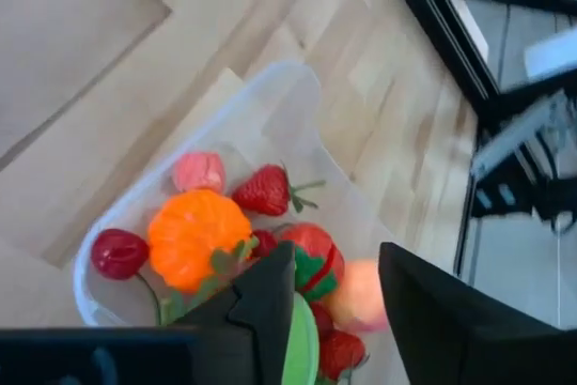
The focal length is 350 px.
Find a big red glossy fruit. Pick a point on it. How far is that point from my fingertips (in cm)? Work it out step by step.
Where the fingertips would meet: at (338, 256), depth ≈ 11.0 cm
Big red glossy fruit: at (119, 252), depth ≈ 15.1 cm
Ahead = object depth - fingertip depth = 15.1 - 11.0 = 4.1 cm
Right of the fingertips ≈ -9.2 cm
Down from the fingertips ≈ 0.6 cm
Straight-line distance = √(ahead² + right² + down²) = √(4.1² + (-9.2)² + 0.6²) = 10.1 cm
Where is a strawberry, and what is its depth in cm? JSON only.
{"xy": [264, 194], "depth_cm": 21.0}
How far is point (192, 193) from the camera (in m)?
0.170
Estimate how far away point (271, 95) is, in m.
0.255
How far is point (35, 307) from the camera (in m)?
0.147
